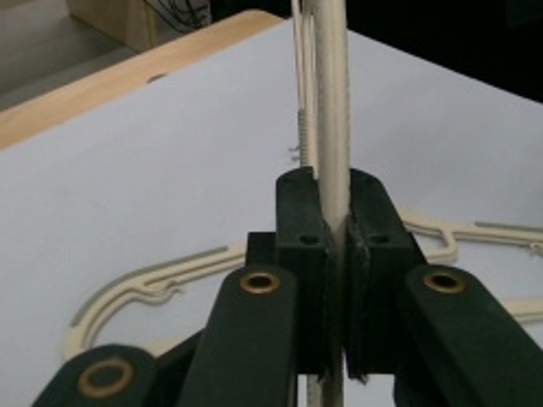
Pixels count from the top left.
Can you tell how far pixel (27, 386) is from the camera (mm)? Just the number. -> 297
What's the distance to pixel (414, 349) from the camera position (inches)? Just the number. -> 2.9
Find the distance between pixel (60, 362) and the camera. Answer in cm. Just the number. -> 30.8
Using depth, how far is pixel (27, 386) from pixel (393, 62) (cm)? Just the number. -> 51.7
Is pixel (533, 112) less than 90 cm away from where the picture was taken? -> yes
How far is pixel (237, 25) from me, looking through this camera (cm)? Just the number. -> 70.2
